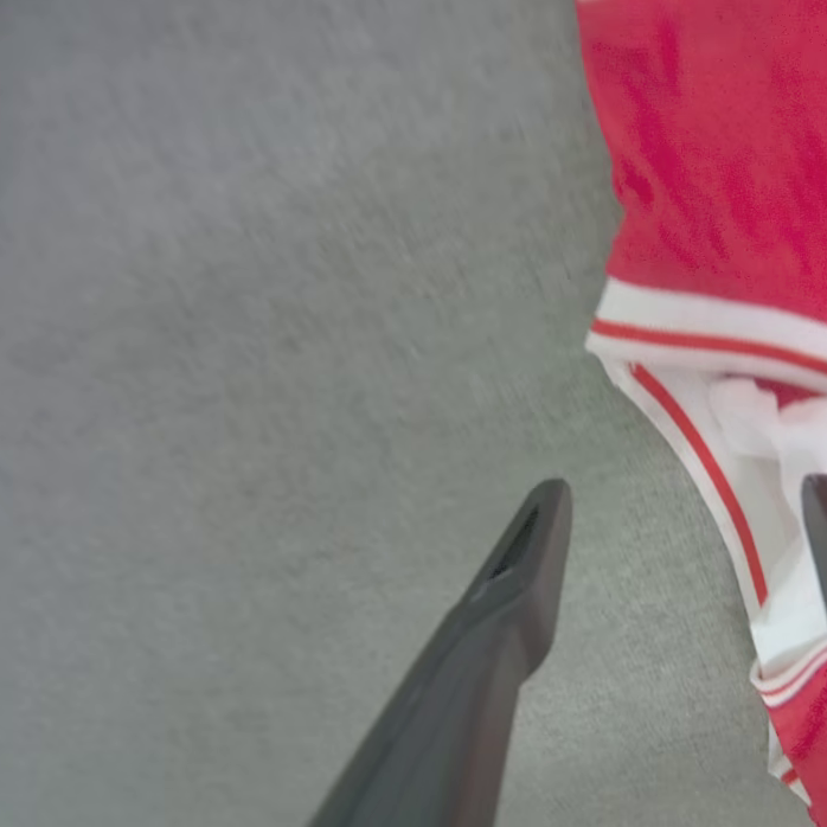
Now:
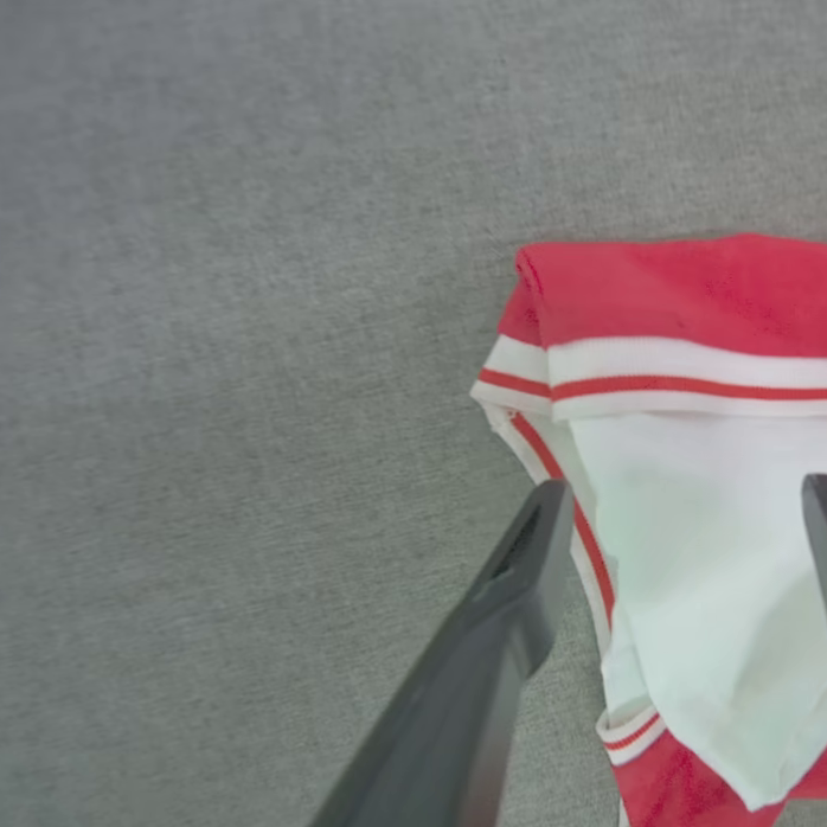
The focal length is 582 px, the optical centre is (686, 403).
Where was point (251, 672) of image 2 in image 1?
[413, 618]
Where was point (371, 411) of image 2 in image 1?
[483, 368]
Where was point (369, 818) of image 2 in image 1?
on the gripper
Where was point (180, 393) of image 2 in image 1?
[299, 365]
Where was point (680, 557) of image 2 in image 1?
hidden
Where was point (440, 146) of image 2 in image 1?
[510, 54]
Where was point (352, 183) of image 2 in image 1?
[423, 115]
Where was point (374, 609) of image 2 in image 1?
hidden
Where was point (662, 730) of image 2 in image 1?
[806, 671]
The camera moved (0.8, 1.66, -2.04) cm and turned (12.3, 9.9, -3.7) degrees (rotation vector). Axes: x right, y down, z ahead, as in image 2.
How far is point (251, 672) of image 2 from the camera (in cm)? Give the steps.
In image 1: (413, 618)
Lens distortion: too large to triangulate
Depth by eye ≈ 16.1 cm
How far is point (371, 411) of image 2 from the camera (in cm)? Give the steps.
In image 1: (483, 368)
Lens distortion: small
Corrected for the turn = (483, 368) rotated by (-12.3, -9.9, 3.7) degrees = (358, 478)
Disparity in y = 478 - 411 = 67 px
Pixels from centre = 478 - 403 = 75 px
Depth = (focal length × move down - pixels from centre × move ahead) / disparity = (582 × 1.66 - 75 × (-2.04)) / 67 = (966.12 - (-153)) / 67 = 1119.12 / 67 = 16.7 cm
